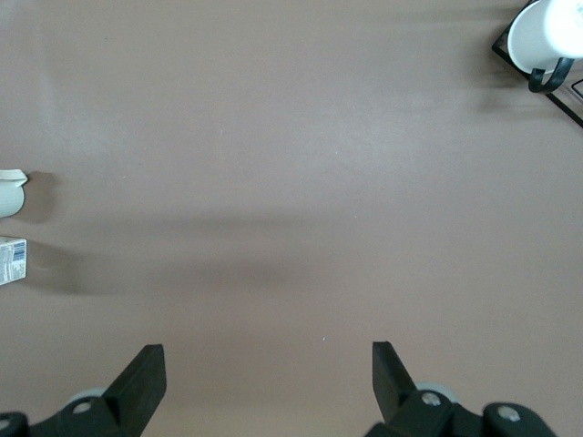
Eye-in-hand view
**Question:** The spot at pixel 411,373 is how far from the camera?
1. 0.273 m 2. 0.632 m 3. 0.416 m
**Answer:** 2. 0.632 m

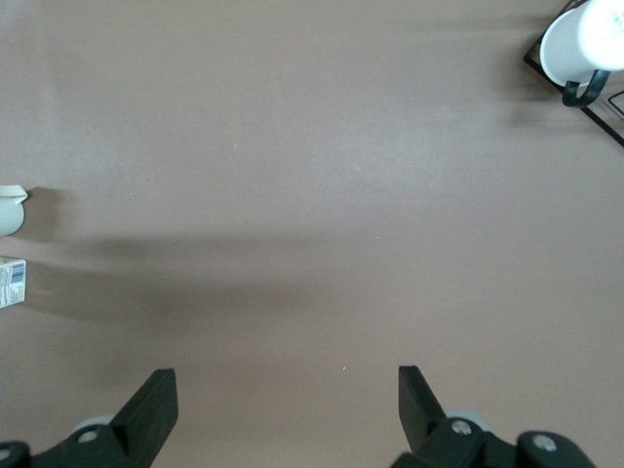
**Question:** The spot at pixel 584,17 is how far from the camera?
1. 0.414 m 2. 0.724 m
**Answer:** 1. 0.414 m

